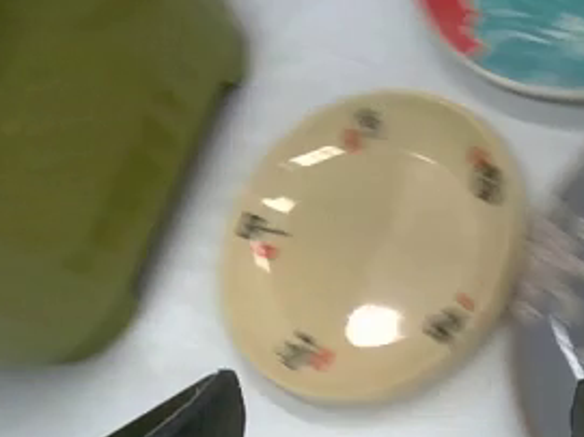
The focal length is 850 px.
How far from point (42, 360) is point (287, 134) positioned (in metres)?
0.168

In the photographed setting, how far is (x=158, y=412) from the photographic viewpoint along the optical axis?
0.422 feet

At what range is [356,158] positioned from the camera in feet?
1.385

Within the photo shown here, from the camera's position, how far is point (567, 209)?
0.343 metres

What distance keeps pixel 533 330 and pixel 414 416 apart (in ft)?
0.222

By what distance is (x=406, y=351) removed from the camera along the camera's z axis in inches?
14.35

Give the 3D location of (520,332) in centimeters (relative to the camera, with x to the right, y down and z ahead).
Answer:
(9.1, 4.6, 32.9)

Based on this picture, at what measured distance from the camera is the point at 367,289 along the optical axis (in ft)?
1.288

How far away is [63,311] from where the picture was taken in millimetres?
424

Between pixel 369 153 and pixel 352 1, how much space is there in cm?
10.2

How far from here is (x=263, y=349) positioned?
0.400 m

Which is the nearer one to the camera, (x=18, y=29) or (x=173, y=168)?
(x=18, y=29)

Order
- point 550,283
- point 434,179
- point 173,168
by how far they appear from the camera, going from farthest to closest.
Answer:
point 173,168 → point 434,179 → point 550,283

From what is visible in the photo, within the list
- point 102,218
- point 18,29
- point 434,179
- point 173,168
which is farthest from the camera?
point 173,168

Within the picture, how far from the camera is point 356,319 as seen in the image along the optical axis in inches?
15.31

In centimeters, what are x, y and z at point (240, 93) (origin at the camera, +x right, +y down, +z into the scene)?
(-2.7, -6.8, 48.8)

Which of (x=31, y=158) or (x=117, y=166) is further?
(x=117, y=166)

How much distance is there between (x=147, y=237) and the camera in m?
0.455

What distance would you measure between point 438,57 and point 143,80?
0.143 m

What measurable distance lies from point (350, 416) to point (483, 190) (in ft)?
0.387

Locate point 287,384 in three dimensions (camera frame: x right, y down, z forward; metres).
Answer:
(-0.002, 0.075, 0.380)

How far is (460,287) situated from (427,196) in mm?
49

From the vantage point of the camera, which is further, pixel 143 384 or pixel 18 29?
pixel 143 384
